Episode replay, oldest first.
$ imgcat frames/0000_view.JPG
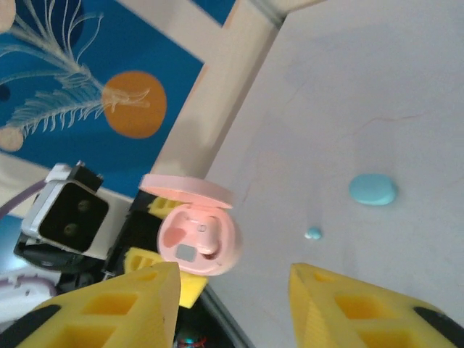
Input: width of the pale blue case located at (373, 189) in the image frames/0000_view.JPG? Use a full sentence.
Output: To fit around the pale blue case located at (373, 189) in the image frames/0000_view.JPG, the fingers should spread 4.2 cm.
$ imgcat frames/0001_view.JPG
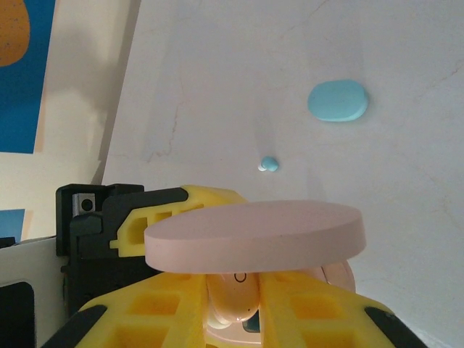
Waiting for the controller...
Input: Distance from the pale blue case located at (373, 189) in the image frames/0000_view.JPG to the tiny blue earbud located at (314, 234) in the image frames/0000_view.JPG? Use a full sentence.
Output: A string stretched from the tiny blue earbud located at (314, 234) in the image frames/0000_view.JPG to the pale blue case located at (373, 189) in the image frames/0000_view.JPG would measure 11.2 cm.
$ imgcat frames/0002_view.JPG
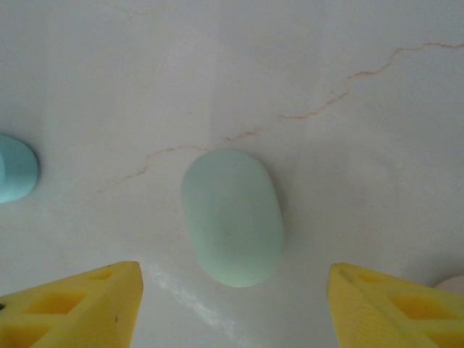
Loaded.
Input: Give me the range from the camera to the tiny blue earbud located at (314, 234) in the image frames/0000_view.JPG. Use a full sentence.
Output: The depth of the tiny blue earbud located at (314, 234) in the image frames/0000_view.JPG is 43.6 cm.
